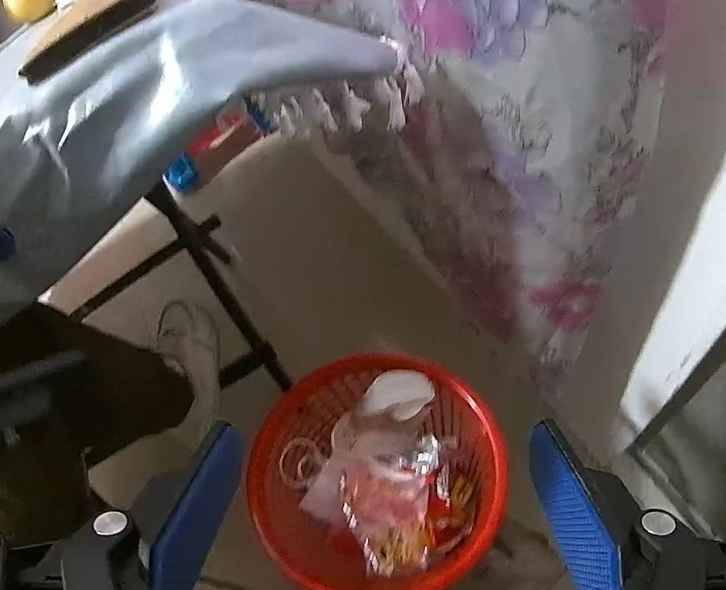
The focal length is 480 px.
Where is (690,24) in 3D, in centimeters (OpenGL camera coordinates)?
(15.1, 12.9, -15.7)

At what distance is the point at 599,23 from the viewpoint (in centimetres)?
15.3

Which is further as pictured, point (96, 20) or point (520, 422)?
point (520, 422)

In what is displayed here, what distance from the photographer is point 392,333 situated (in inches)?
35.23

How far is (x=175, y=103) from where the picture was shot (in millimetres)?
196

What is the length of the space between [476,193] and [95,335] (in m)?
0.38

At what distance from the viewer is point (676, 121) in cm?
22.4

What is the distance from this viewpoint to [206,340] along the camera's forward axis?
723mm

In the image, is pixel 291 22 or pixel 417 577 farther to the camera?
pixel 417 577

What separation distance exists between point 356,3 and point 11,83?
312 mm

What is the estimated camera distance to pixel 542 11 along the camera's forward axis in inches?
6.52

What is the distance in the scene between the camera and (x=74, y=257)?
242mm

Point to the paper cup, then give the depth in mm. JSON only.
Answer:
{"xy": [397, 401], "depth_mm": 376}

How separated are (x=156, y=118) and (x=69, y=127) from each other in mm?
48

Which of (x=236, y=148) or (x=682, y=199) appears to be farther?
(x=236, y=148)

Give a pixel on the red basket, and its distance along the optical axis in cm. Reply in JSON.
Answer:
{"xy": [308, 575], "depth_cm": 32.1}

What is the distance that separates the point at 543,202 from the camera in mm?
253

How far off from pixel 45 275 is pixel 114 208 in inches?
2.71

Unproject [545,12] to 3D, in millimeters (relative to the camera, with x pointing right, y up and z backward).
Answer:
(75, 120, -165)
